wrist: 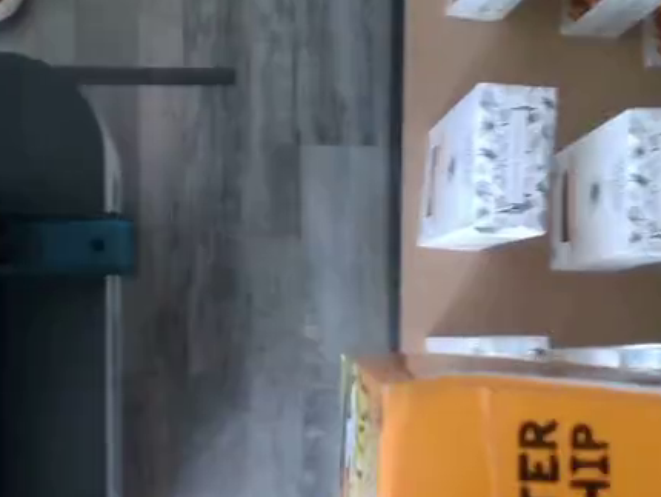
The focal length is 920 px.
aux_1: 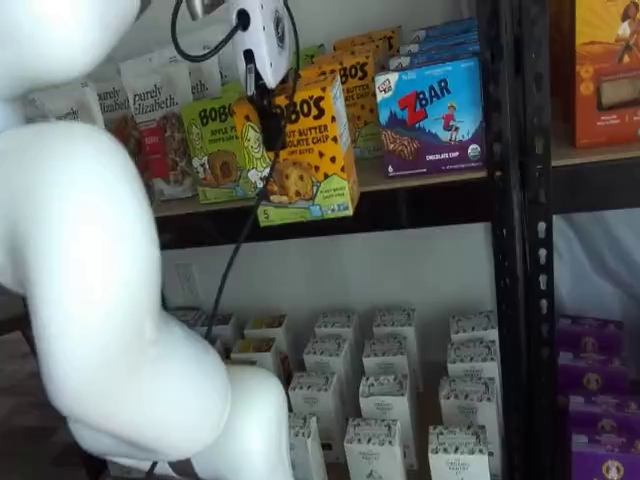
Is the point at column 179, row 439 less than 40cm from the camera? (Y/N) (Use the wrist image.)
N
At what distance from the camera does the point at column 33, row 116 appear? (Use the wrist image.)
66.2cm
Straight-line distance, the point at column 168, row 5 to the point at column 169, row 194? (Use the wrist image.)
20.6cm
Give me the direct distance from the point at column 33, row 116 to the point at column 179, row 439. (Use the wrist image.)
43.9cm
